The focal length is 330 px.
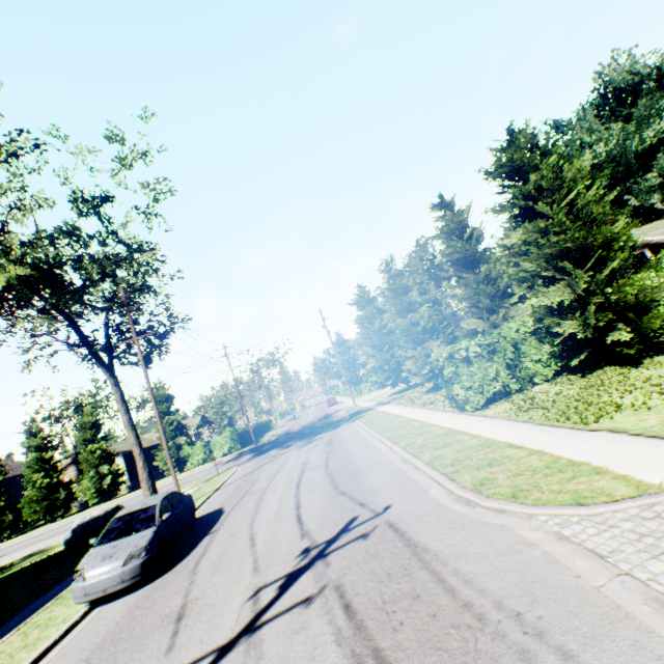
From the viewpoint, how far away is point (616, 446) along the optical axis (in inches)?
237

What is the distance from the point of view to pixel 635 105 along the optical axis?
52781 mm

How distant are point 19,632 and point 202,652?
23.0ft

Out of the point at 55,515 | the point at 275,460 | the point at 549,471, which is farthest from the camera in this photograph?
the point at 55,515

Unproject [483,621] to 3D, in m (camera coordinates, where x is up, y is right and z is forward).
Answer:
(-3.09, 1.62, 3.53)

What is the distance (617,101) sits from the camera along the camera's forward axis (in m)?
55.1

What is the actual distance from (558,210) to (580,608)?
13.1 metres

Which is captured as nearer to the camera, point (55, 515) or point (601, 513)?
point (601, 513)

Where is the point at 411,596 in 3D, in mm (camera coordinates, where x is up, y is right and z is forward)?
(-3442, 1035, 4328)

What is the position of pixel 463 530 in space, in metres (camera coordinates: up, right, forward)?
(-3.21, 2.12, 5.36)

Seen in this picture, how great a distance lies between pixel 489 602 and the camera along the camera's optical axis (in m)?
3.76

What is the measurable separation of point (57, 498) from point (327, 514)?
42.7 meters

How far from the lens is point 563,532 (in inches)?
174

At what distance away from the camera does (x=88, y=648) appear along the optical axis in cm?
620

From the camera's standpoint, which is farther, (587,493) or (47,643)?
(47,643)

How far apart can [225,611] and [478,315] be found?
20.0m

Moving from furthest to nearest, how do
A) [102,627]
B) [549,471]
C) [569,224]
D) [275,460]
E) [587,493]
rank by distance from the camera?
1. [275,460]
2. [569,224]
3. [102,627]
4. [549,471]
5. [587,493]

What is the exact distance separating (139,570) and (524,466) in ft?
30.4

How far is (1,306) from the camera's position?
64.1ft

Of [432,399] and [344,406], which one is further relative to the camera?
[344,406]

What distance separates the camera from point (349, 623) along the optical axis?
14.0 feet

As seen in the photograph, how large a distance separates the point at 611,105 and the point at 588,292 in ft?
227

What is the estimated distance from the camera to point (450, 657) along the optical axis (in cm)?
328
